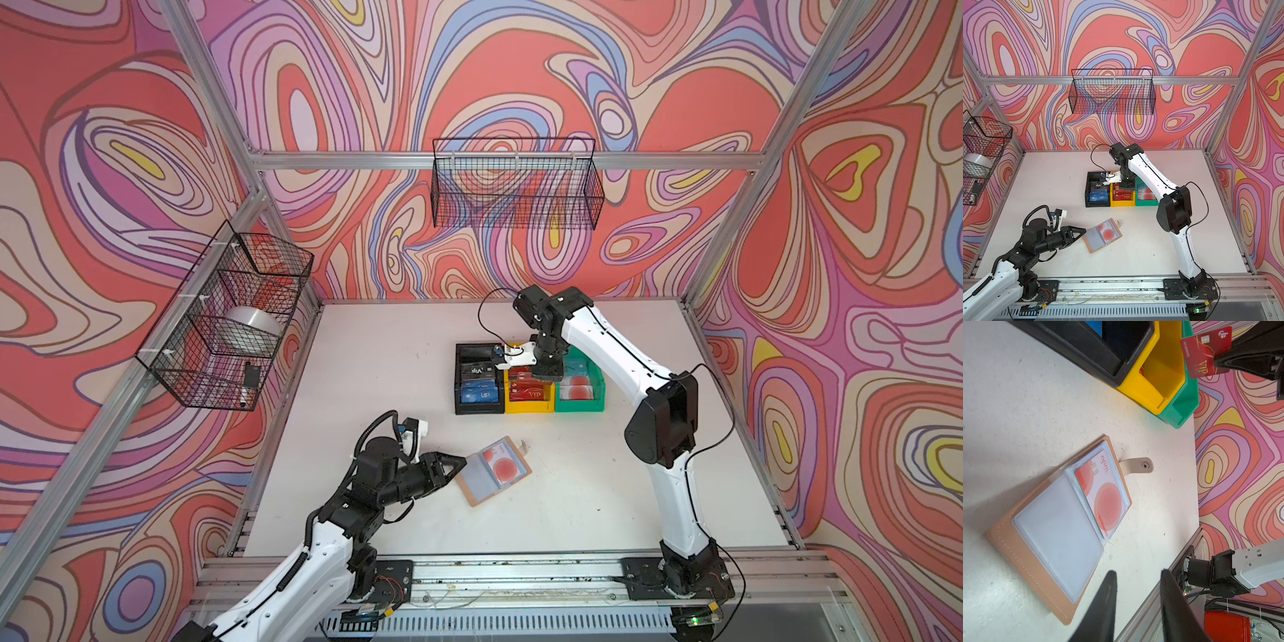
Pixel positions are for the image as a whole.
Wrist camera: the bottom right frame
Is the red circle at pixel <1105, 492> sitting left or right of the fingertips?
left
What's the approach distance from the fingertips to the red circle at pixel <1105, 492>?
I'd say 123 millimeters.
